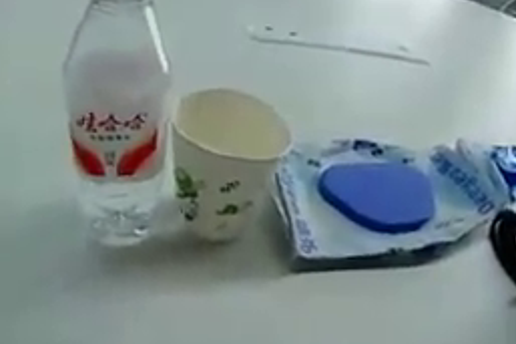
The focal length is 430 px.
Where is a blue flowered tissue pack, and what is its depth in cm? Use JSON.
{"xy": [476, 180], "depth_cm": 36.9}
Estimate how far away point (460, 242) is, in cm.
34.3
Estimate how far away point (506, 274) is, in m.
0.330
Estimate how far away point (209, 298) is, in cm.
25.0
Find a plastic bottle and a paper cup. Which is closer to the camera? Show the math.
Plastic bottle: at (115, 69), depth ≈ 17.2 cm
Paper cup: at (229, 139), depth ≈ 27.3 cm
Comparison: 17.2 < 27.3
Closer: plastic bottle
